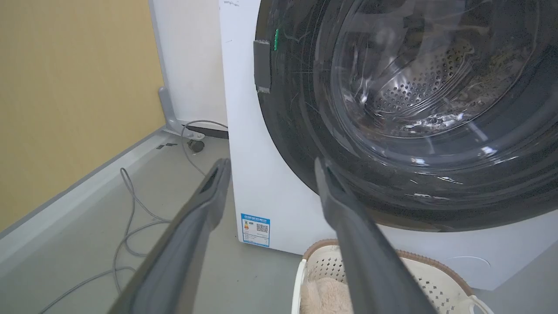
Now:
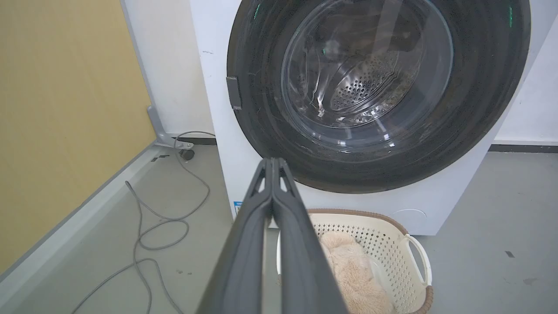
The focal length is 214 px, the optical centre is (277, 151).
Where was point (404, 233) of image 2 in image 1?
[469, 293]
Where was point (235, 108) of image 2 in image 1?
[261, 90]
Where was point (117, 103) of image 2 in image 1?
[124, 79]
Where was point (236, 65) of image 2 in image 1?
[271, 22]
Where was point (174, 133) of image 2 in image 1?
[185, 120]
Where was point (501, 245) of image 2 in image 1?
out of view
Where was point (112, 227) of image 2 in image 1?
[98, 220]
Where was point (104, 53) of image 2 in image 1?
[115, 19]
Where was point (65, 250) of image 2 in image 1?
[42, 239]
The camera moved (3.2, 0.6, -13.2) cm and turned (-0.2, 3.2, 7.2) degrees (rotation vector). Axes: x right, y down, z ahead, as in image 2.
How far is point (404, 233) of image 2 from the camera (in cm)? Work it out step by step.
In image 1: (469, 293)
Lens distortion: too large to triangulate
Depth by eye ≈ 49.0 cm
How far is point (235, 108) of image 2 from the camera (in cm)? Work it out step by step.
In image 1: (261, 90)
Lens distortion: small
With the camera's turn undone = (261, 90) rotated by (0.2, -3.2, -7.2) degrees = (241, 92)
Disparity in y = 92 - 108 = -16 px
Pixels from centre = 92 - 151 = -59 px
Depth = (focal length * move down - pixels from centre * move ahead) / disparity = (214 * 0.6 - (-59) * (-13.2)) / (-16) = (128.4 - 778.8) / (-16) = -650.4 / (-16) = 40.6 cm
